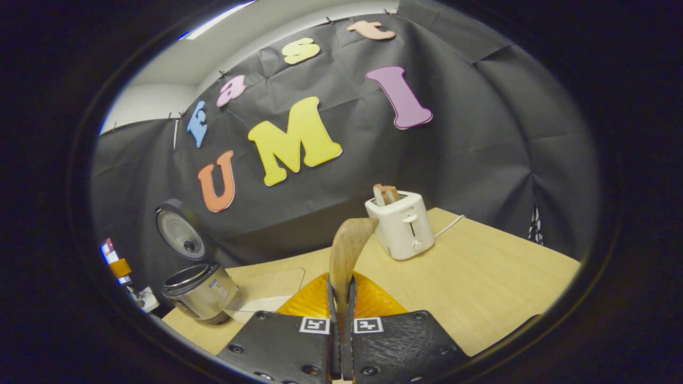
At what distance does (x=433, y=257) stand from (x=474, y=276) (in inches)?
4.99

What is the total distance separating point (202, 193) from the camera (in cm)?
69.3

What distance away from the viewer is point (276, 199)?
64.6 cm

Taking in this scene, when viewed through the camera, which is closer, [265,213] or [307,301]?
[307,301]

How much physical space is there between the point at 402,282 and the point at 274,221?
54.3cm

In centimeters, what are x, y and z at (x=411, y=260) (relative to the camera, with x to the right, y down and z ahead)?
(17.1, 14.2, 37.8)

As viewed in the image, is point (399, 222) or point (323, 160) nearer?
point (399, 222)

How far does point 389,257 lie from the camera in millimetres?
432

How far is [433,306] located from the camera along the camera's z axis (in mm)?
209

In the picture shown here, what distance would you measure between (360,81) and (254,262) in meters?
0.986

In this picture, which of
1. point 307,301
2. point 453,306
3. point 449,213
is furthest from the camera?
point 449,213

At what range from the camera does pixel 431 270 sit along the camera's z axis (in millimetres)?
312

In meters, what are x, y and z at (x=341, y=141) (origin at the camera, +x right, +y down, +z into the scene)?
(0.008, -0.253, 0.552)

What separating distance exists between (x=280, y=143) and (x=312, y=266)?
0.510 m

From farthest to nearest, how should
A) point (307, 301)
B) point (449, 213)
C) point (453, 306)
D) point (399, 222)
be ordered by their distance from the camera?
point (449, 213)
point (399, 222)
point (453, 306)
point (307, 301)

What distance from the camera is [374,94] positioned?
0.475 metres

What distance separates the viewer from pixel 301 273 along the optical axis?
51.3 cm

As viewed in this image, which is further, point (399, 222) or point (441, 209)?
point (441, 209)

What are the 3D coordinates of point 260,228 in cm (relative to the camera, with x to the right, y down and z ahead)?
(-33.4, 9.8, 68.8)

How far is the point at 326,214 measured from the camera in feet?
2.068

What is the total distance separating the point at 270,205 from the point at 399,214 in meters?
0.494

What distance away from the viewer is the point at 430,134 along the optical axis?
0.485 meters

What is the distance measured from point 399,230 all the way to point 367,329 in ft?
1.115
